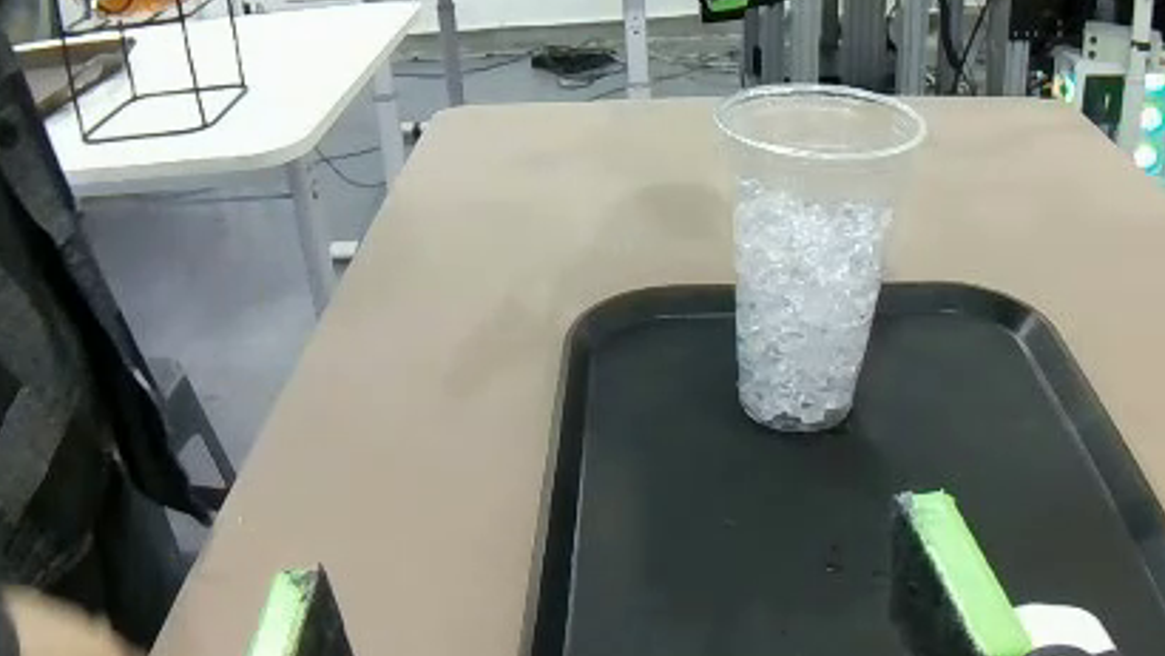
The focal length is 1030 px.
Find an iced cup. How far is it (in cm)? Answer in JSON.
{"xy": [825, 194], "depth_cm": 40.7}
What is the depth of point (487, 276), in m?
0.64
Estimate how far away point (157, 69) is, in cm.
114.2
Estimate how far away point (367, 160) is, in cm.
273.9
